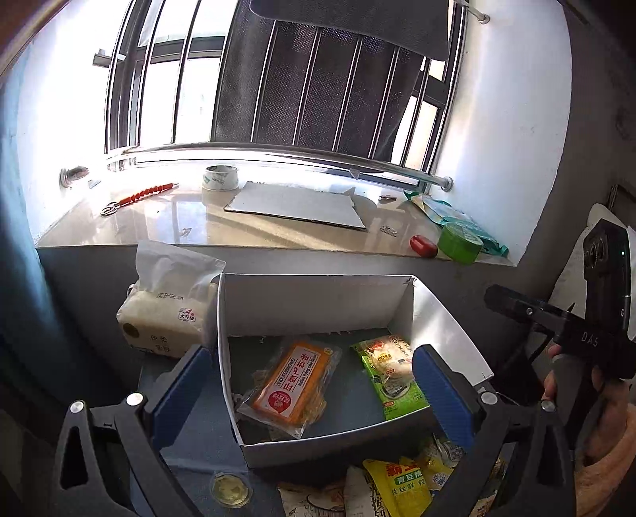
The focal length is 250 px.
Question: How far is the point at (317, 82) to the point at (455, 179)?
[A] 61.2 cm
[B] 88.6 cm
[C] 42.4 cm
Answer: A

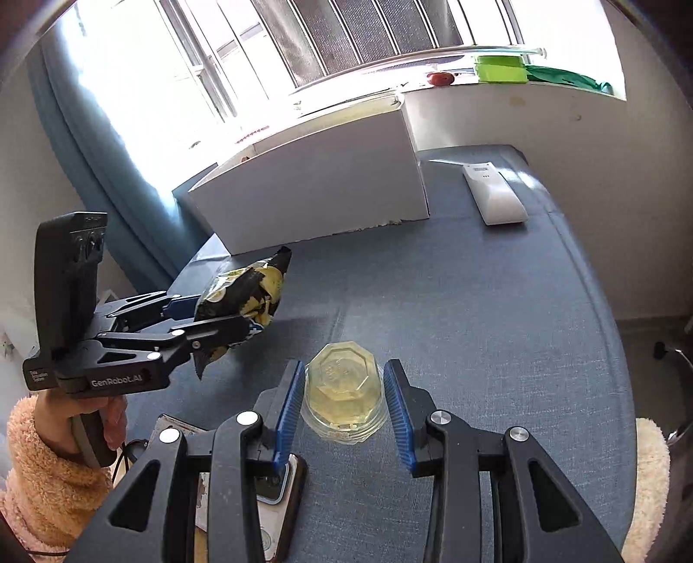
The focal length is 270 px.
Question: How far is the point at (364, 442) to the point at (289, 325)?
[A] 17.0 cm
[B] 12.1 cm
[C] 8.6 cm
[D] 6.2 cm
Answer: B

